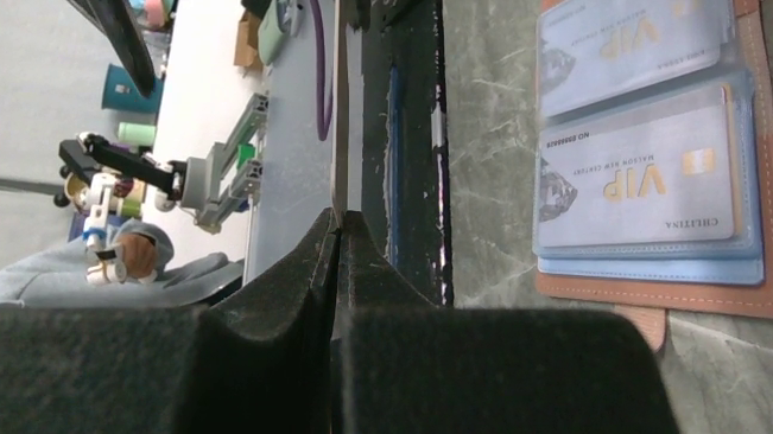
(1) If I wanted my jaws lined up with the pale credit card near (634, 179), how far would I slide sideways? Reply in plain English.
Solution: I need to move sideways to line up with the pale credit card near (634, 179), and the move is 11.2 centimetres right.
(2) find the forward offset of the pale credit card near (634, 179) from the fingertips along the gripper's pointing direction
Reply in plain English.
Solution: The gripper's remaining advance to be level with the pale credit card near (634, 179) is 4.0 centimetres.
